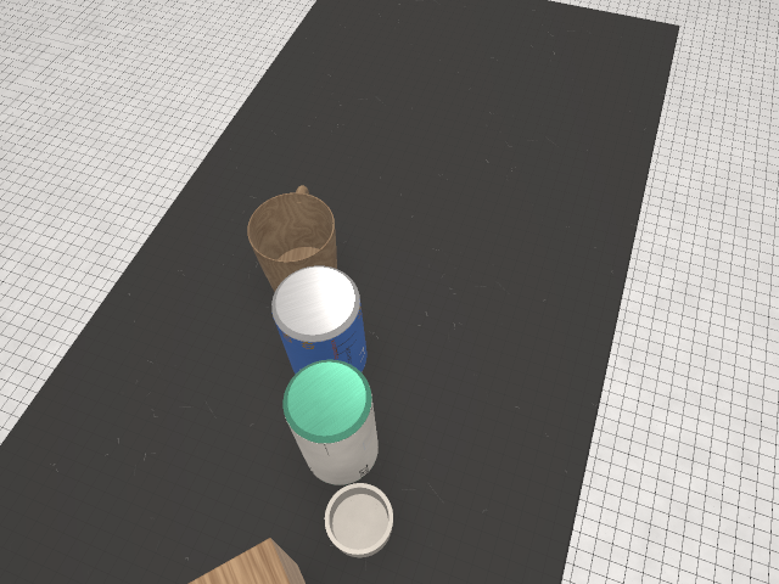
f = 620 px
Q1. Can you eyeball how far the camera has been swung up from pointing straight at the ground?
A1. 32 degrees

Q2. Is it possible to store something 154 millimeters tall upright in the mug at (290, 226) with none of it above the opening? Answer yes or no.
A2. no

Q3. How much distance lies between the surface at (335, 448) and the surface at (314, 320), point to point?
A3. 107 millimeters

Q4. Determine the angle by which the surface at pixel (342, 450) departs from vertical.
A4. 0 degrees

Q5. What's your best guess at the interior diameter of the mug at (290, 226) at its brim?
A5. 80 millimeters

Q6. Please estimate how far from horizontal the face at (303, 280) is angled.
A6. 0 degrees

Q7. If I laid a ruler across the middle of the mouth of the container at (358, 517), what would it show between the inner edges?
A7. 49 millimeters

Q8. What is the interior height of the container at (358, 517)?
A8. 18 millimeters

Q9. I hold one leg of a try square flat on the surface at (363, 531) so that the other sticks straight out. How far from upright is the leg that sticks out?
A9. 0 degrees

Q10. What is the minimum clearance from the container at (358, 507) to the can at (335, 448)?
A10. 6 millimeters

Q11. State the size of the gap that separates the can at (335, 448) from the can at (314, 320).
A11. 23 millimeters

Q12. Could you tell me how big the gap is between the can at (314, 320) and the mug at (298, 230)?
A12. 25 millimeters

